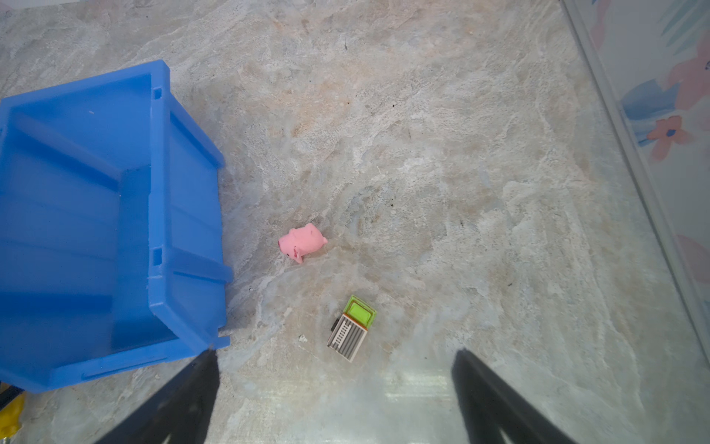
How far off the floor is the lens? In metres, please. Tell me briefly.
It's 0.271 m up.
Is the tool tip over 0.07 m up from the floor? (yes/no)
Yes
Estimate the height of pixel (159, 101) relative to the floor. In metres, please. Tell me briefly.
Its height is 0.110 m.
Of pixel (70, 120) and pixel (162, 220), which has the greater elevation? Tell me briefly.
Pixel (162, 220) is higher.
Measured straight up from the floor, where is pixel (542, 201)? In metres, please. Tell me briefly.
It's 0.000 m up.
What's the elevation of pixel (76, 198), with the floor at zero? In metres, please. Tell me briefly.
It's 0.050 m up.
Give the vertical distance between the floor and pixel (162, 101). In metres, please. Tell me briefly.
It's 0.110 m up.
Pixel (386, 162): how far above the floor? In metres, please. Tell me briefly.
It's 0.000 m up.
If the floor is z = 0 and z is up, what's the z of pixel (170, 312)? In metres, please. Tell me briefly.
It's 0.103 m up.
